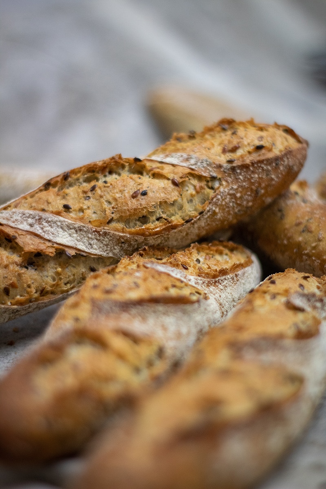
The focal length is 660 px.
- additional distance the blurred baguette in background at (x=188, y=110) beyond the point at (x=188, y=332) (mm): 244
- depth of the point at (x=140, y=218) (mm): 410
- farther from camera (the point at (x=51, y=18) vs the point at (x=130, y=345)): point at (x=51, y=18)
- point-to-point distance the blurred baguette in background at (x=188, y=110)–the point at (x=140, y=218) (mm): 230
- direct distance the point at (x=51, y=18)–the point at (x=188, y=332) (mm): 448
